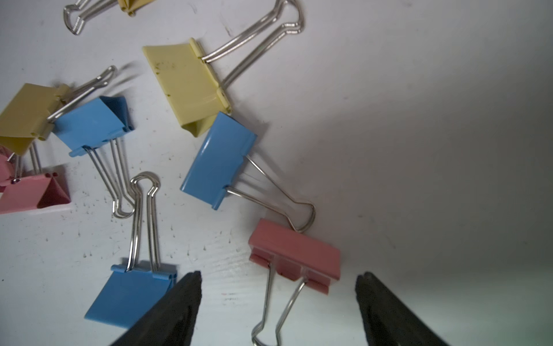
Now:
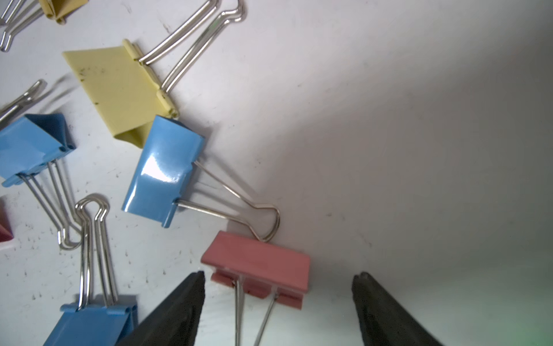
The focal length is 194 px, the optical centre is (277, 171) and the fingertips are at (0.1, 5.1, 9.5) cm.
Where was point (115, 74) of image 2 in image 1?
[183, 70]
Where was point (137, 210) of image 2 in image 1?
[192, 192]
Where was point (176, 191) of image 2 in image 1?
[228, 179]
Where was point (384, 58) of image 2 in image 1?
[427, 82]
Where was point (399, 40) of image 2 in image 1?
[444, 67]
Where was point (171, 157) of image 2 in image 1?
[226, 150]
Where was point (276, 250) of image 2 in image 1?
[309, 241]
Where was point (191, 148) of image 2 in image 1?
[244, 143]
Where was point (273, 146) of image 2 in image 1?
[316, 149]
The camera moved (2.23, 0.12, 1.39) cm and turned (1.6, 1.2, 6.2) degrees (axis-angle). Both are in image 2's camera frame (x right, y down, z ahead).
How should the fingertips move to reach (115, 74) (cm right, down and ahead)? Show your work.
Same point in image 1: (183, 70)
Lens distortion: small
Corrected for the turn = (183, 70) rotated by (-1.6, -1.2, -6.2) degrees = (169, 87)
Parallax in x = 169 - 115 = 54 px
Pixels from centre = 169 - 277 = -108 px
Depth = (focal length * move right - pixels from centre * move ahead) / parallax = (194 * 2.23 - (-108) * 1.39) / 54 = (432.62 - (-150.12)) / 54 = 582.74 / 54 = 10.8 cm
Right of the camera ~ -9.0 cm
Down from the camera ~ -5.0 cm
Offset = (right, down, depth) - fingertips = (-9.0, -5.0, 10.8) - (0.1, 5.1, 9.5) = (-9.1, -10.1, 1.3) cm
Between the fingers? no
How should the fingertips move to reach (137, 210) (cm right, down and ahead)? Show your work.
Same point in image 1: (192, 192)
Lens distortion: small
Corrected for the turn = (192, 192) rotated by (-1.6, -1.2, -6.2) degrees = (190, 207)
Parallax in x = 190 - 137 = 53 px
Pixels from centre = 190 - 277 = -87 px
Depth = (focal length * move right - pixels from centre * move ahead) / parallax = (194 * 2.23 - (-87) * 1.39) / 53 = (432.62 - (-120.93)) / 53 = 553.55 / 53 = 10.4 cm
Right of the camera = (x - centre x) * depth / focal length = (137 - 277) * 10.4 / 194 = -7.5 cm
Down from the camera = (y - centre y) * depth / focal length = (210 - 171) * 10.4 / 194 = 2.1 cm
Offset = (right, down, depth) - fingertips = (-7.5, 2.1, 10.4) - (0.1, 5.1, 9.5) = (-7.6, -3.0, 0.9) cm
Between the fingers? no
